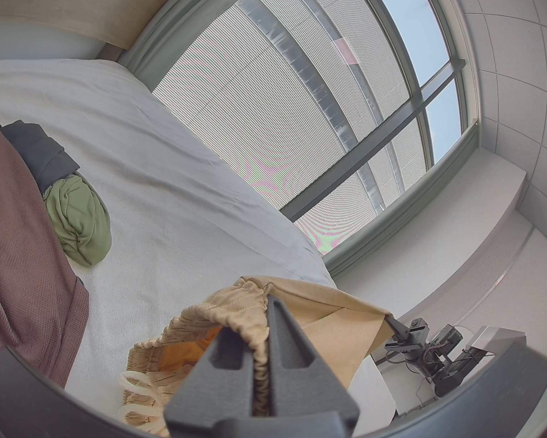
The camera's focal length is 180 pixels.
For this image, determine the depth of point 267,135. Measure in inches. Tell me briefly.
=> The range from the camera to point 267,135 is 47.3 inches.
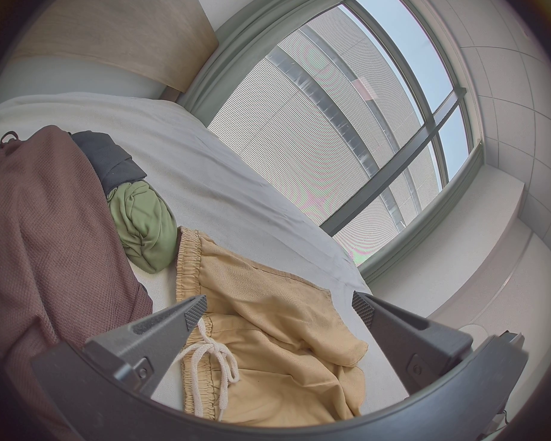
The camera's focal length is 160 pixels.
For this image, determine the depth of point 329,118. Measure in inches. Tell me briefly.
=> The range from the camera to point 329,118 is 40.4 inches.
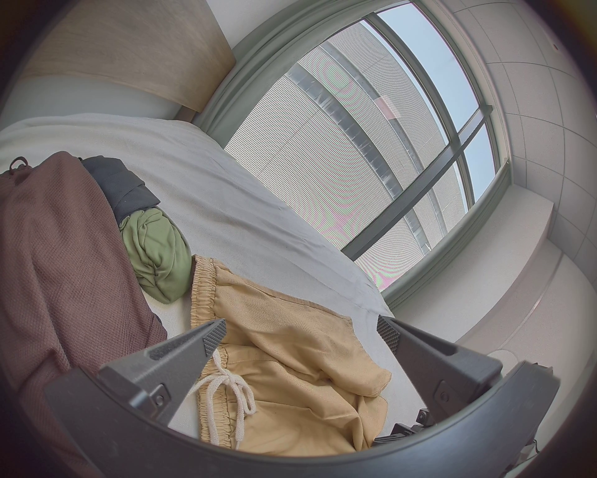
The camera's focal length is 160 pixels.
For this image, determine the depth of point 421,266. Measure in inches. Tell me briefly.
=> The range from the camera to point 421,266 is 58.9 inches.
